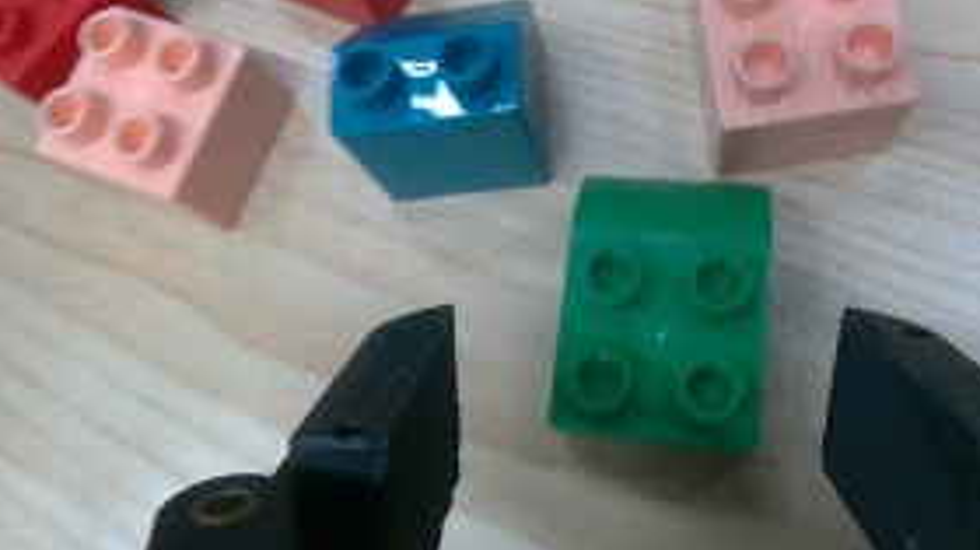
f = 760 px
Left or right: which way does the dark blue brick at column 442, row 96 travel to reach the green brick at column 663, row 313 in this shot?
[1] right
[2] left
=> 1
Is the green brick at column 663, row 313 wider than 0.017 metres in width?
[1] Yes
[2] No
=> 1
Relative to where the dark blue brick at column 442, row 96 is in the frame, is the green brick at column 663, row 313 up or down?
[1] down
[2] up
=> 1
